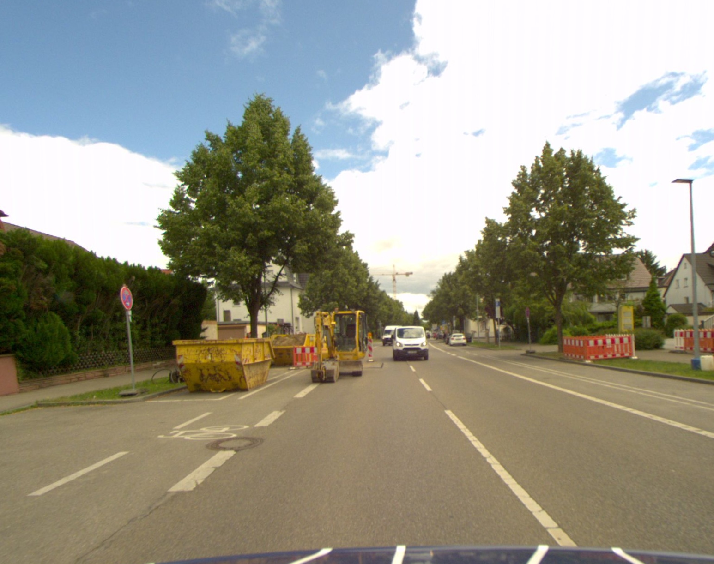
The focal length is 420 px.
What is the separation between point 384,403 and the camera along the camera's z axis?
386 inches

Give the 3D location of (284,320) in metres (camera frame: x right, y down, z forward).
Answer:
(-7.90, 4.54, 49.21)

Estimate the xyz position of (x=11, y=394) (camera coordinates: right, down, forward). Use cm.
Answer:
(-947, 321, 1248)

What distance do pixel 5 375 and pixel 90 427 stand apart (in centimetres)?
590

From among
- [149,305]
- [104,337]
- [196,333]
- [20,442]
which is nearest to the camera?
[20,442]

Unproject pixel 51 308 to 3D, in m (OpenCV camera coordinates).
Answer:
(-9.19, 0.91, 13.98)

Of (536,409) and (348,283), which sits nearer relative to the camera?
(536,409)

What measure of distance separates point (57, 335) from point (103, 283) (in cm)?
253

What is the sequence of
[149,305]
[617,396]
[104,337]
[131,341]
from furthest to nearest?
[149,305], [131,341], [104,337], [617,396]

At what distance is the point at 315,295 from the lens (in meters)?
47.8

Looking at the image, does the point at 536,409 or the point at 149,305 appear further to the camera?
the point at 149,305

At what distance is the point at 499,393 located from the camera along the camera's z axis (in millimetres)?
10414

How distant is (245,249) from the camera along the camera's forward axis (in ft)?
72.9

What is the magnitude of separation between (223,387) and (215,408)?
188 centimetres

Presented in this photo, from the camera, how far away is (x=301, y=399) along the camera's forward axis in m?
10.9

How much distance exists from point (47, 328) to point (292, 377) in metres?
7.70

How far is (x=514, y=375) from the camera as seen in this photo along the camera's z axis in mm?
14300

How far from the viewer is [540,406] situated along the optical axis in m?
8.43

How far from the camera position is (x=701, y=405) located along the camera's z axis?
787cm

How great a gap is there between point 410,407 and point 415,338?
50.7ft

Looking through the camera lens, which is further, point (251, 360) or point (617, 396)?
point (251, 360)

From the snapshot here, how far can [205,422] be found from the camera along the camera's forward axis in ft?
27.7

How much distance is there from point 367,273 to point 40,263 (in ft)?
157
